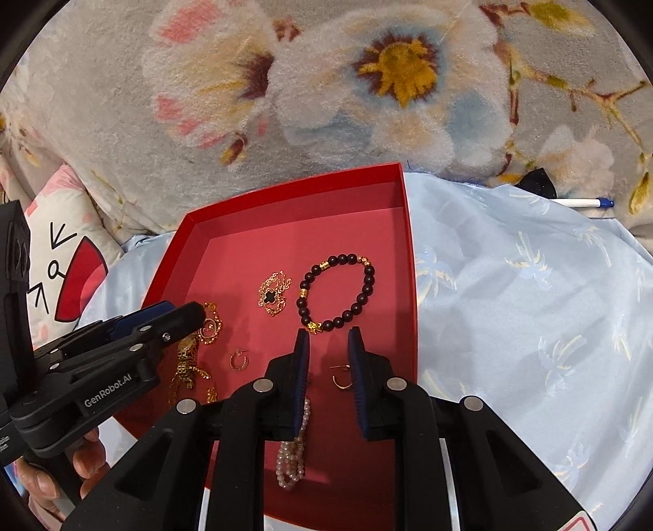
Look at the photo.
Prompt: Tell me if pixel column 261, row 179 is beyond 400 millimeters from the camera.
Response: no

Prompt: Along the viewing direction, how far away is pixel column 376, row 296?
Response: around 184 millimeters

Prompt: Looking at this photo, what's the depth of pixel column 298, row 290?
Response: around 209 millimeters

